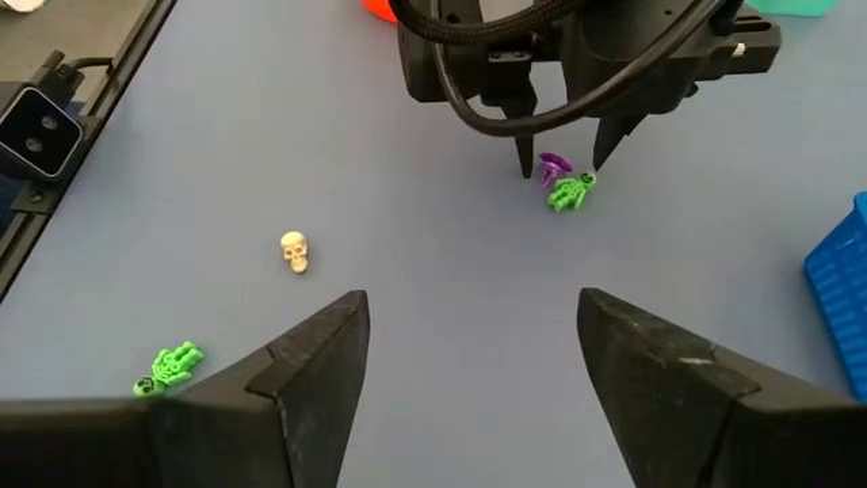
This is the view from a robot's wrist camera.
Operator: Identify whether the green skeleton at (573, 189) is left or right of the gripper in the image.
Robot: I'd say right.
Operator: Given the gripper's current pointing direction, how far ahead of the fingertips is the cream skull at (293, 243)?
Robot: That'd be 5.7 inches.
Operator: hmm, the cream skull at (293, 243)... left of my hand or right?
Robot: The answer is left.
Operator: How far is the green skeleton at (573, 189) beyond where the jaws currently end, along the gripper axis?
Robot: About 6.9 inches.
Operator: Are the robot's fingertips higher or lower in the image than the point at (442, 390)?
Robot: The robot's fingertips are higher in the image.
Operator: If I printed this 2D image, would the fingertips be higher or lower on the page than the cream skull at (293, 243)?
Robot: In the 2D image, the fingertips appear lower than the cream skull at (293, 243).
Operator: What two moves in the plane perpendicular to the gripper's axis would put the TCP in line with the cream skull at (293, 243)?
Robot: Shift 3.6 inches to the left and 1.4 inches down.
